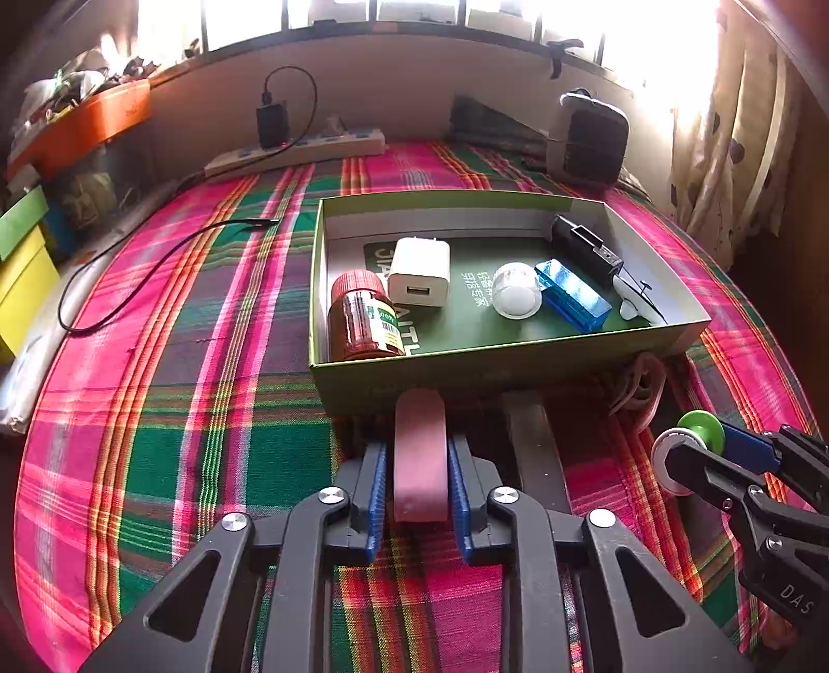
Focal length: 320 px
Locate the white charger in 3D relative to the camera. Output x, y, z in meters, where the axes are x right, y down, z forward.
(0.003, -0.039, 0.163)

